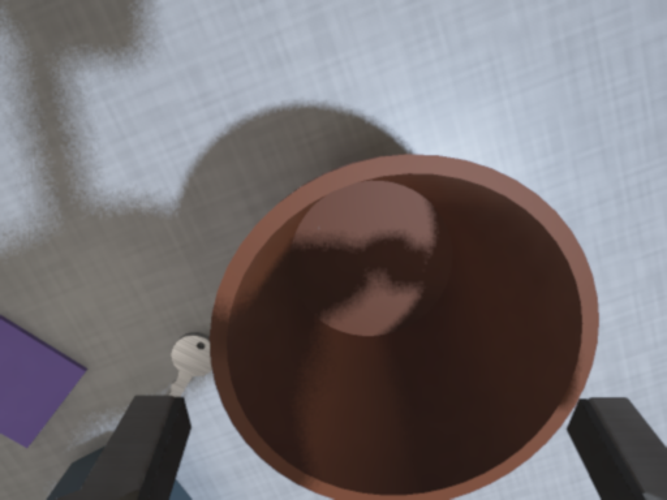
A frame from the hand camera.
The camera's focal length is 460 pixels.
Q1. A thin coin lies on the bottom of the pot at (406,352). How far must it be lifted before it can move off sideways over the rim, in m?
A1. 0.078 m

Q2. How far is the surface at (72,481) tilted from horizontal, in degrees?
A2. 90 degrees

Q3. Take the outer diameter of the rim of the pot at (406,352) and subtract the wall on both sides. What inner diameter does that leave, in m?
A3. 0.095 m

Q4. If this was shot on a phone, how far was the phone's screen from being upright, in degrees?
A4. 73 degrees

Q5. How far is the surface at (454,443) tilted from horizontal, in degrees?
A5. 83 degrees

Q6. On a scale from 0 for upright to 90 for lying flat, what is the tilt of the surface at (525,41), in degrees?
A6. 90 degrees

